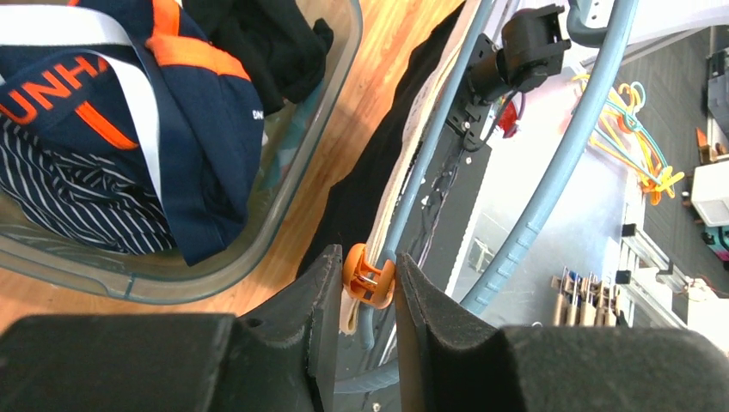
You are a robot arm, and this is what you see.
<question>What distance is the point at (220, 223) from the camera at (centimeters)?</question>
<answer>27.9 centimeters</answer>
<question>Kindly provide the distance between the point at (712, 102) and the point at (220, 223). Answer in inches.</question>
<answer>214.2 inches</answer>
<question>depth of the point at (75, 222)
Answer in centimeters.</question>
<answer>26.7 centimeters</answer>
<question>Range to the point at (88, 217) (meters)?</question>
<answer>0.269 meters</answer>
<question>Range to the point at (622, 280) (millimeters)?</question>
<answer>719 millimeters</answer>
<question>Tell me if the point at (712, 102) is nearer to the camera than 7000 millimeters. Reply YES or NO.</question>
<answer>YES</answer>
